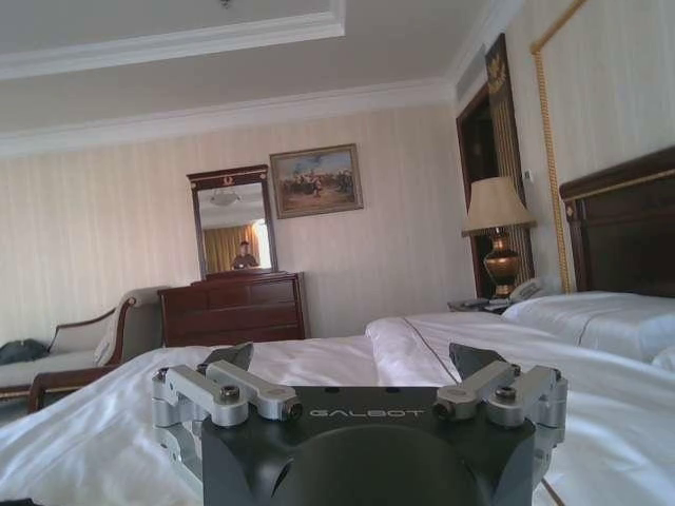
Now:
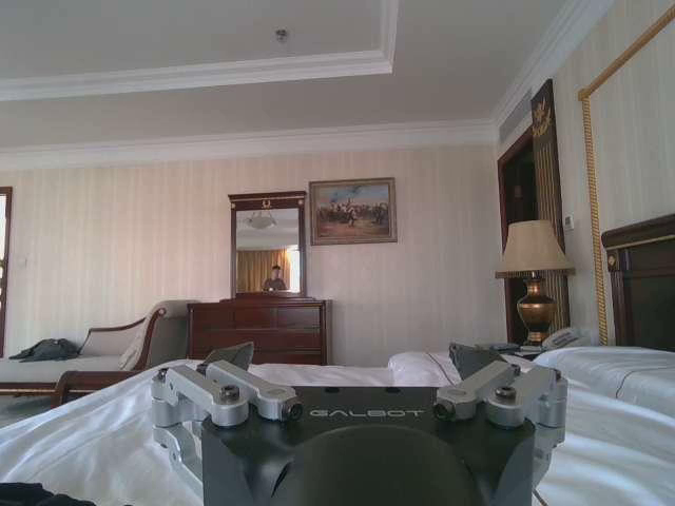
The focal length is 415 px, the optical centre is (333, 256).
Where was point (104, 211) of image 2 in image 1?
[56, 202]
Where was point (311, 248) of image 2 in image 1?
[278, 221]
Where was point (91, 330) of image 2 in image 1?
[58, 327]
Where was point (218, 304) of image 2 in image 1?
[189, 287]
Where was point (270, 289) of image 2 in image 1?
[240, 266]
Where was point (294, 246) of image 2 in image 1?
[261, 220]
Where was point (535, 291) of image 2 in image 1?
[500, 246]
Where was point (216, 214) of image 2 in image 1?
[177, 195]
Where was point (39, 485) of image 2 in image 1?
[28, 499]
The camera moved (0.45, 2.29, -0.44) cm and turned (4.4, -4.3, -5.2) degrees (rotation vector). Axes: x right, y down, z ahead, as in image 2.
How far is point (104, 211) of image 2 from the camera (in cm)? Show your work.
Match in image 1: (56, 202)
Lens distortion: small
Without the rotation = (56, 202) rotated by (-4.4, 4.3, 5.2) degrees = (105, 214)
Shift in y = 214 - 211 = 3 px, too small to triangulate
Estimated depth ~ 397.7 cm
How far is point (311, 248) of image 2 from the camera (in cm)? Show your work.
Match in image 1: (278, 221)
Lens distortion: small
Without the rotation = (278, 221) rotated by (-4.4, 4.3, 5.2) degrees = (311, 250)
Shift in y = 250 - 248 = 2 px, too small to triangulate
Estimated depth ~ 378.1 cm
